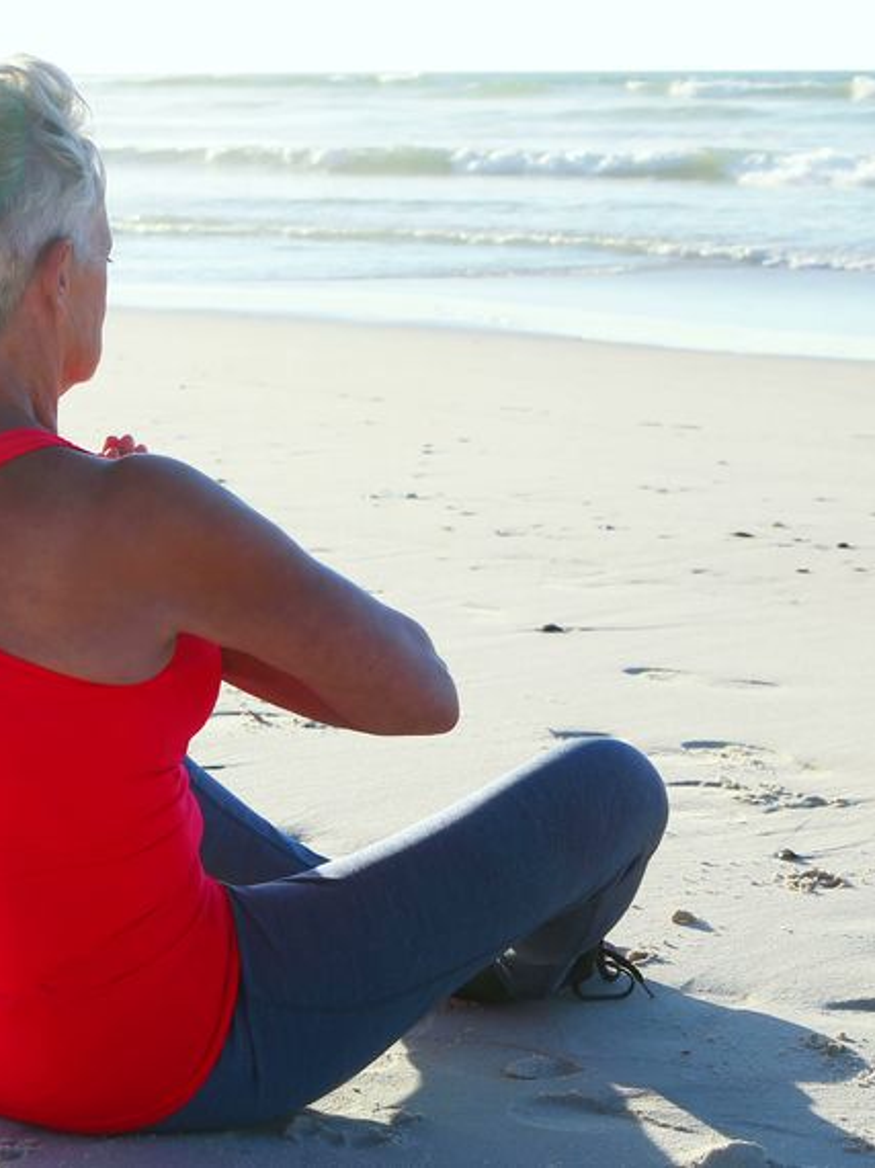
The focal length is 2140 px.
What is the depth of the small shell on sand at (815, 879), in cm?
334.8
